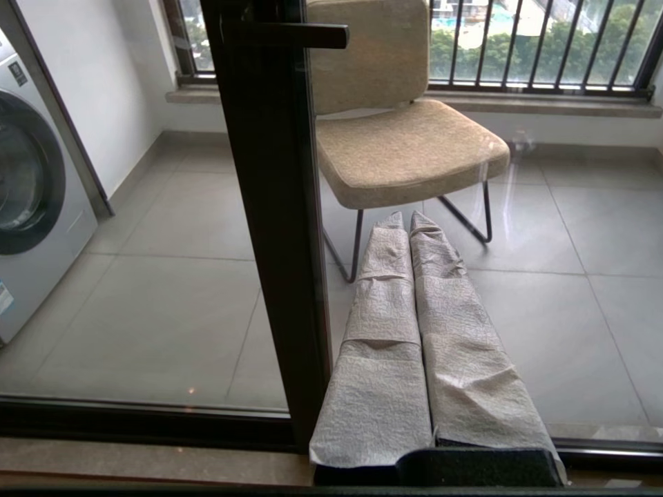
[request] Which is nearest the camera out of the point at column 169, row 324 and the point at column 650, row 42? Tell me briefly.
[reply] The point at column 169, row 324.
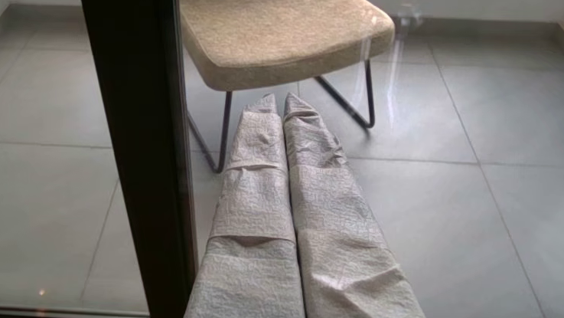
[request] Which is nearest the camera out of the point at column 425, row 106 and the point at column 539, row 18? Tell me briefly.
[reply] The point at column 425, row 106.
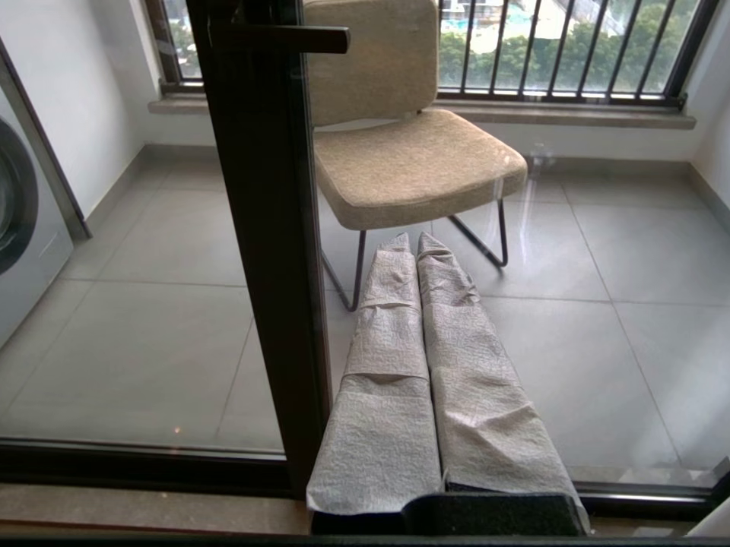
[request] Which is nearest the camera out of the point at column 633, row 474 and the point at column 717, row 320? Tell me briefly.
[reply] The point at column 633, row 474.
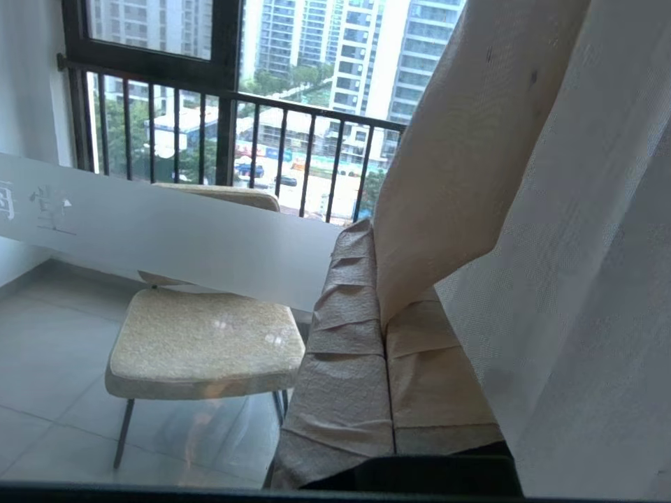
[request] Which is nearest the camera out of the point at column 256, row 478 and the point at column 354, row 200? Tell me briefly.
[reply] The point at column 256, row 478.
